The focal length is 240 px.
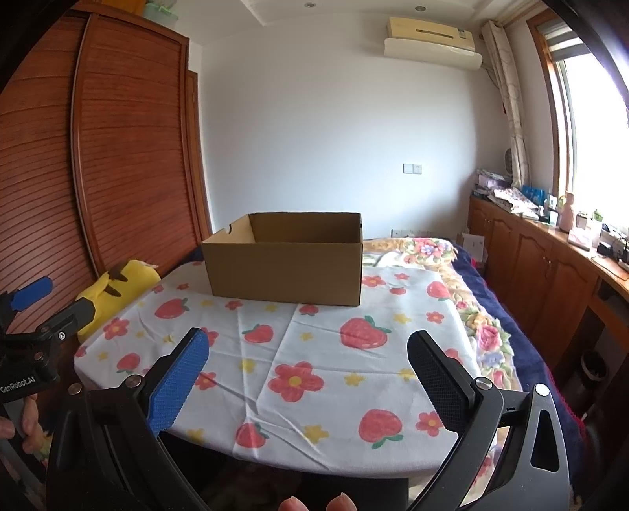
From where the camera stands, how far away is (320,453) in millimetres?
187

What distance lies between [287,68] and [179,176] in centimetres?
141.8

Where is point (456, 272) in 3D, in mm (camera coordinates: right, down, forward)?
(727, 58, 1030)

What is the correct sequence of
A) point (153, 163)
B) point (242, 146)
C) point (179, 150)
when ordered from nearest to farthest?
point (153, 163), point (179, 150), point (242, 146)

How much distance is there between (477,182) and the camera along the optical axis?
1722 millimetres

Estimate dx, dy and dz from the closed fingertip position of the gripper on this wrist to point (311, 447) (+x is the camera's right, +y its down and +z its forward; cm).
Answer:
(0.2, 15.6, 6.6)

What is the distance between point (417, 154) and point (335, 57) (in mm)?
1109

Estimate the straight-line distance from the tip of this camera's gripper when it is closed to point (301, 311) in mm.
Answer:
305

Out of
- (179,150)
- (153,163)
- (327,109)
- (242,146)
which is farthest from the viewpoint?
(242,146)

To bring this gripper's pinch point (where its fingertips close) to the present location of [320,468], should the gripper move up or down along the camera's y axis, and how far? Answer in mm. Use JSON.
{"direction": "down", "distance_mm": 166}

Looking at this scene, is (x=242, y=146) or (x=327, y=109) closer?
(x=327, y=109)

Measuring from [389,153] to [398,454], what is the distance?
2063 millimetres

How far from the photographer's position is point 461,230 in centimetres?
194.1

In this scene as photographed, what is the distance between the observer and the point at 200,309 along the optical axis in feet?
1.452

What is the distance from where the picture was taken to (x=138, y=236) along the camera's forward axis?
0.852 m

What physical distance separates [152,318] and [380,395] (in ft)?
1.409

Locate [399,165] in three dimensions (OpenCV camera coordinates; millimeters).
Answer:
(774, -802, 1846)

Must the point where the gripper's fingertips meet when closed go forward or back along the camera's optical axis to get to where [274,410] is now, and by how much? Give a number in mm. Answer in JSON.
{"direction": "forward", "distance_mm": 112}

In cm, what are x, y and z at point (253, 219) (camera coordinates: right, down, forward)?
(-14.7, -11.2, 64.5)

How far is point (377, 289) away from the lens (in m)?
0.480

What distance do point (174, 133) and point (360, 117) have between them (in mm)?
1447

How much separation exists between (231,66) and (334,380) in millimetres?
2512

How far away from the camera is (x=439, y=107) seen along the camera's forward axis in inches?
60.75

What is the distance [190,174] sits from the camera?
3.868ft

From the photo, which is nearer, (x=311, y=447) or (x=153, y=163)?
(x=311, y=447)

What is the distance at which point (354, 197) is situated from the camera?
2.040 metres

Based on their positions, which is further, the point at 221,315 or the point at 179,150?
the point at 179,150
